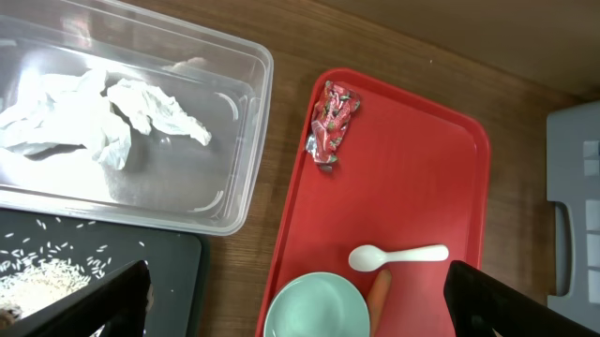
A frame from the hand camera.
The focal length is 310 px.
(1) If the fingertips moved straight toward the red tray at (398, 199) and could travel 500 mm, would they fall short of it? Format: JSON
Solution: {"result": false}
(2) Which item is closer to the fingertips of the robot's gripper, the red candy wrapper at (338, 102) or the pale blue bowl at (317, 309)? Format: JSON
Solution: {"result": "pale blue bowl"}
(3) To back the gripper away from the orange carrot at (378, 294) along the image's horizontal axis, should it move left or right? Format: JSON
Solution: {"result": "left"}
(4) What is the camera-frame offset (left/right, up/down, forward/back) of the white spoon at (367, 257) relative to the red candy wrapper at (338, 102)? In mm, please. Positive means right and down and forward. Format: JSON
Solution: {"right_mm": 35, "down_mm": 201, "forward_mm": -19}
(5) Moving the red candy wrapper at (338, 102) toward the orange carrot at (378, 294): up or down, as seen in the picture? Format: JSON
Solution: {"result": "down"}
